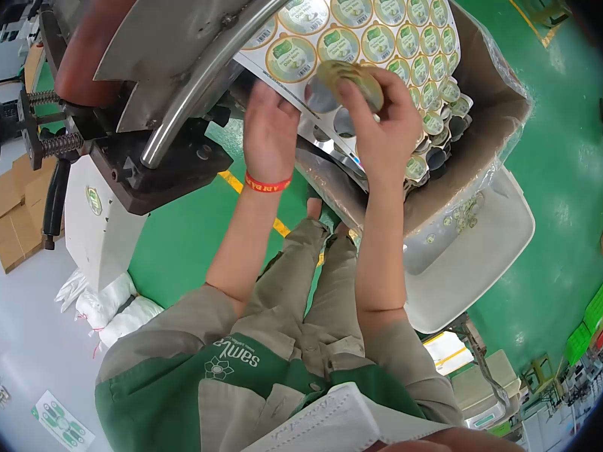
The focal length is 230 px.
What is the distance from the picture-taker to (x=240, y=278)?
1.058ft

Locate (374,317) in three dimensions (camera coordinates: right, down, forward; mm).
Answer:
(122, 152, 351)

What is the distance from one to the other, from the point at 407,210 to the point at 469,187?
0.562 ft

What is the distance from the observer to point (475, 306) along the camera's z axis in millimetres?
1256

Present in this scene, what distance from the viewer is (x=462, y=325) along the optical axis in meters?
1.085

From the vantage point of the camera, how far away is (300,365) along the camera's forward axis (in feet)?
0.838

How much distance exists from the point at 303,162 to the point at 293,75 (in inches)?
9.57

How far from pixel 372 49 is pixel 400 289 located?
1.092ft

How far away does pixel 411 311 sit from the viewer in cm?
99.3

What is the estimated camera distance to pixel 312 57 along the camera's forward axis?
204 millimetres

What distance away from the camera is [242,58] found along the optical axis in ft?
0.606

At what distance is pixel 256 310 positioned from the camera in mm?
514

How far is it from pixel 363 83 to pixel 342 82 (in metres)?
0.019

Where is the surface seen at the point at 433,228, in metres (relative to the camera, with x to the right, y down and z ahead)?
(0.712, 0.013, 1.100)

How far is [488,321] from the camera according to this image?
119.3cm

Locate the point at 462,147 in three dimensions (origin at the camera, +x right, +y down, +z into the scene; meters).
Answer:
(0.438, -0.209, 0.486)
